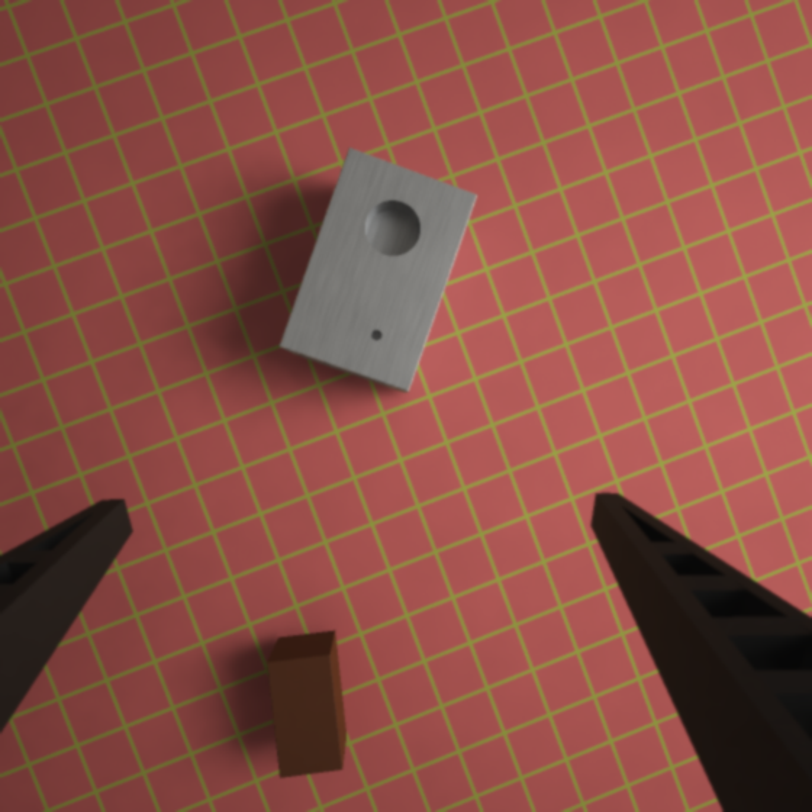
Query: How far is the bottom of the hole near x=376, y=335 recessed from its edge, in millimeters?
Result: 5
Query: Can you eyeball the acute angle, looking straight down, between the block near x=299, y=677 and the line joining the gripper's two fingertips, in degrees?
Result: 85
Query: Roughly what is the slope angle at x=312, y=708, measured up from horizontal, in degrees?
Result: 0
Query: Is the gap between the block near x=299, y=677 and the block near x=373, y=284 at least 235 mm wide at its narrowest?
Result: No.
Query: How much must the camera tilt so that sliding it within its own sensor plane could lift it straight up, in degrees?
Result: 88
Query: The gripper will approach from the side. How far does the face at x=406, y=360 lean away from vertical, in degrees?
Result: 90
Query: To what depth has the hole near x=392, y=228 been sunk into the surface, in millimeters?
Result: 10
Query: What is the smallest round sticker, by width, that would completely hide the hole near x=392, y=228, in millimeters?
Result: 22
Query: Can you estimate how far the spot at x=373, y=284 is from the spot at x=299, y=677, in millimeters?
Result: 169
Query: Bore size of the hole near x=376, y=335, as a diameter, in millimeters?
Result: 4
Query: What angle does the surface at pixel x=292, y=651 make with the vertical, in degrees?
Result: 1
